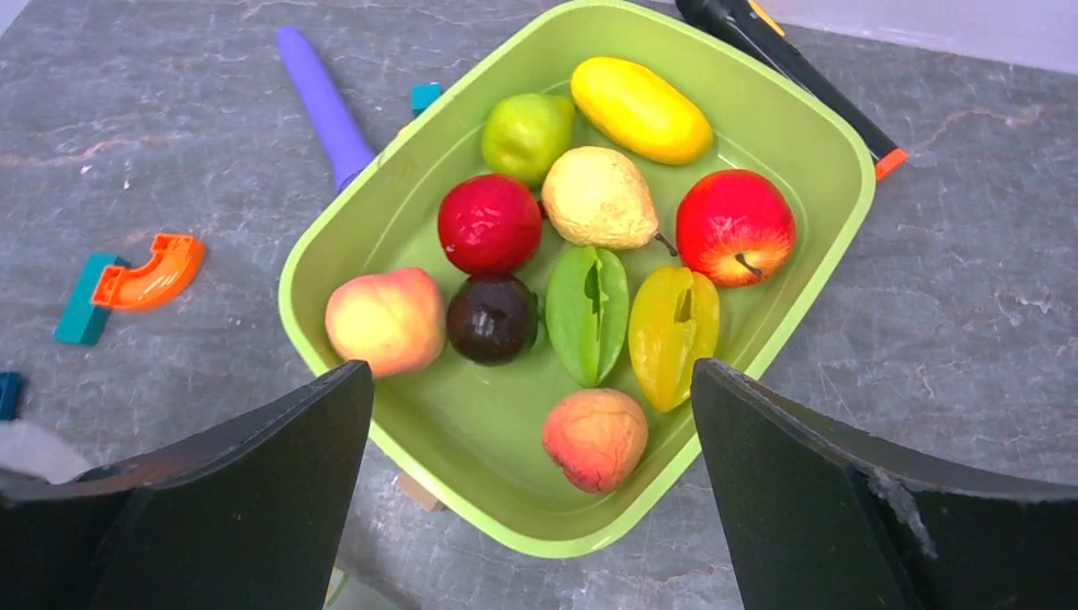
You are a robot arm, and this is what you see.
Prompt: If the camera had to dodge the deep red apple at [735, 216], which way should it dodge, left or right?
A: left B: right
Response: A

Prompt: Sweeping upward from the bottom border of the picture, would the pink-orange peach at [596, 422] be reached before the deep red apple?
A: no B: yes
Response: B

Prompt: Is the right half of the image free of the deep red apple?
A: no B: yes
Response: A

